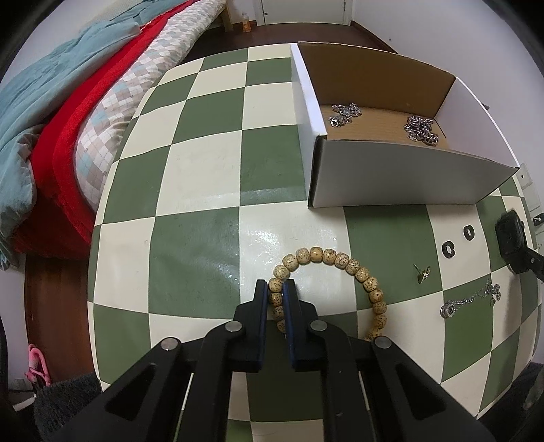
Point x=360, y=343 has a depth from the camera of 0.066m.
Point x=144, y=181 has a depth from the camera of 0.170m.
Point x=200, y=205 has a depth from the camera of 0.155m.
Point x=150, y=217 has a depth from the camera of 0.157m.
